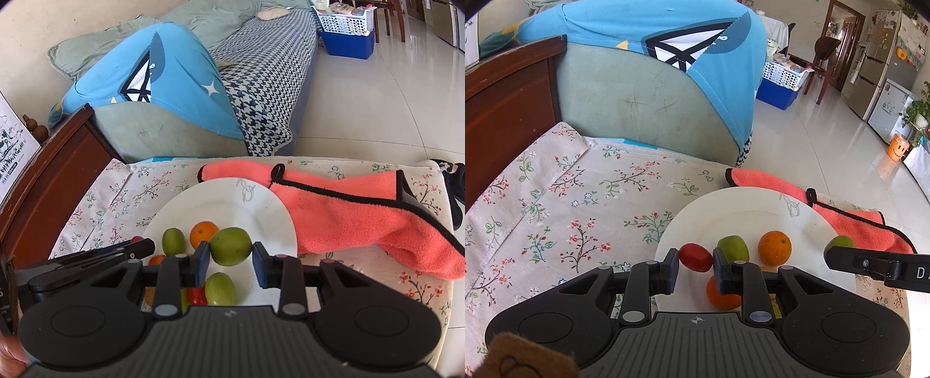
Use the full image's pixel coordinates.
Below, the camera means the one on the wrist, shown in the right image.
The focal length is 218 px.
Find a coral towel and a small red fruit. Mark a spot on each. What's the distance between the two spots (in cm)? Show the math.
Coral towel: at (857, 223), depth: about 22.1 cm
Small red fruit: at (694, 257), depth: about 14.2 cm
Offset in the image plane: about 20.4 cm
Depth offset = 22.1 - 14.2 = 7.9 cm
Straight-line distance = sqrt(offset in the image plane^2 + depth offset^2) = sqrt(20.4^2 + 7.9^2) = 21.9 cm
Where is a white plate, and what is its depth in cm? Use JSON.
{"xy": [740, 209], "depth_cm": 24.1}
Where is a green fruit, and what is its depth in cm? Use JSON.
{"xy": [733, 248], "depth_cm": 18.3}
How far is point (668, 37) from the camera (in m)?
0.213
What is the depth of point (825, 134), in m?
1.394
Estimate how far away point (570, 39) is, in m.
0.221
